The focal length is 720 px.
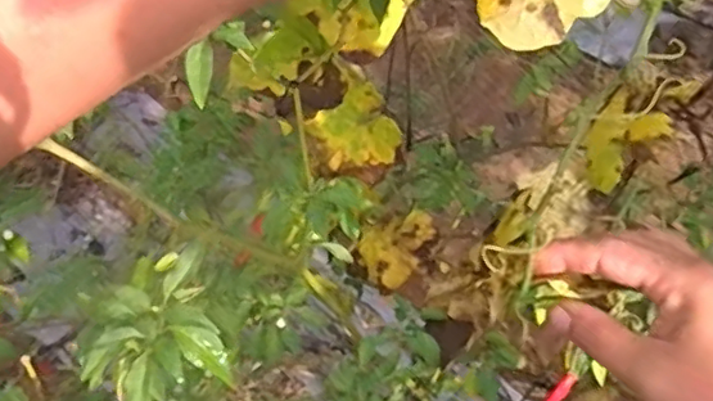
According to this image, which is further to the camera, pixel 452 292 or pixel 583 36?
pixel 583 36

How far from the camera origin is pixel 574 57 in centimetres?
61.5

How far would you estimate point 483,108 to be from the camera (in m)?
0.644

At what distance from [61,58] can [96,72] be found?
0.013 meters

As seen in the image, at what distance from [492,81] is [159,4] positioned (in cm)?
45.1

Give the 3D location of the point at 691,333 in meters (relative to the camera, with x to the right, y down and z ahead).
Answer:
(0.138, 0.055, 0.297)

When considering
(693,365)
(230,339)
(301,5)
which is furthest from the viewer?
(230,339)

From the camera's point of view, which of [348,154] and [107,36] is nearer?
[107,36]

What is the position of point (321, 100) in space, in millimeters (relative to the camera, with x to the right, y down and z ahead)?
(-22, -63, 457)

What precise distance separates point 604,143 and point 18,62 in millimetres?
361

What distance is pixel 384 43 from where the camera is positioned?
405 millimetres

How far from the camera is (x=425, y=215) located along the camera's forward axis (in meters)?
0.537

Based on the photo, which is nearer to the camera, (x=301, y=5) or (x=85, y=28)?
(x=85, y=28)

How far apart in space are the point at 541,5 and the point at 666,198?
0.326m

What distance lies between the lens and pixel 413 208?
0.537 m

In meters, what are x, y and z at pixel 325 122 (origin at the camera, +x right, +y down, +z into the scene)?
(-0.021, -0.052, 0.482)

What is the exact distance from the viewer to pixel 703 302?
0.299 m

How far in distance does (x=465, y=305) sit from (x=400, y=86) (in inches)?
9.78

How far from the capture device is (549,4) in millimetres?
262

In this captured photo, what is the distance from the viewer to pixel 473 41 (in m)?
0.627

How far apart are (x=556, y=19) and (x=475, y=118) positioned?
38.6 cm

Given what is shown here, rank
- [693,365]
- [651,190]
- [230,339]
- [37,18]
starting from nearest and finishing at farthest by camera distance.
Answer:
[37,18], [693,365], [230,339], [651,190]

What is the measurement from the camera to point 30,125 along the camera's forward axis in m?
0.242
